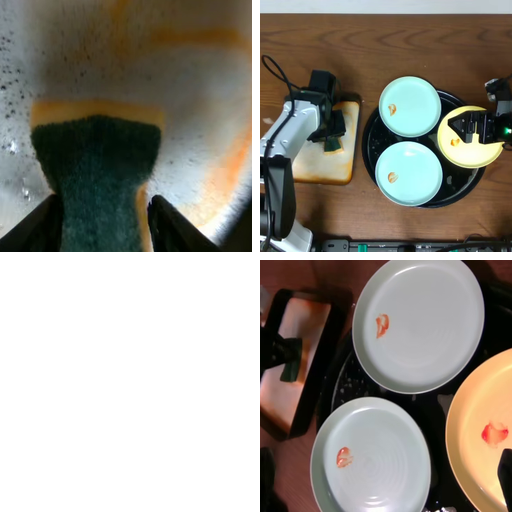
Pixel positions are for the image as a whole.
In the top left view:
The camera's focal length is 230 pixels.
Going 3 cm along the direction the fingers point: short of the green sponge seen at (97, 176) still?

No

